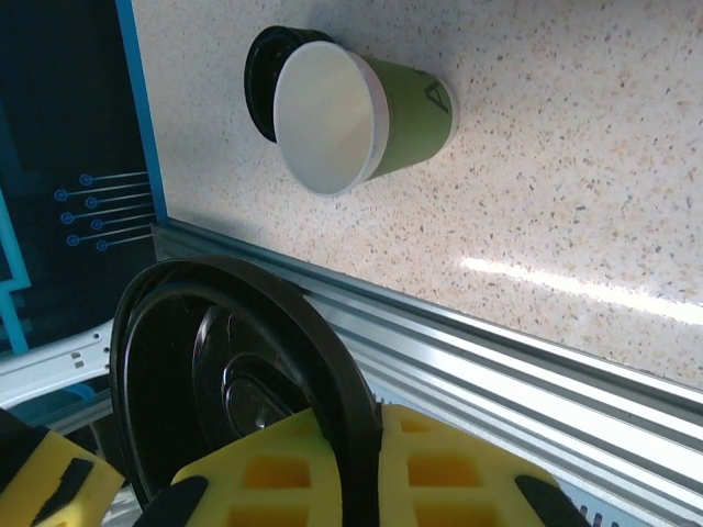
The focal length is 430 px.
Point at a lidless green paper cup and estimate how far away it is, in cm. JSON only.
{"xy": [357, 120], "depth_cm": 32.5}
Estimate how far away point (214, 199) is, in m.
0.583
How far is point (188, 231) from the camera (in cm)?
67.2
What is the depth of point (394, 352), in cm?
42.2
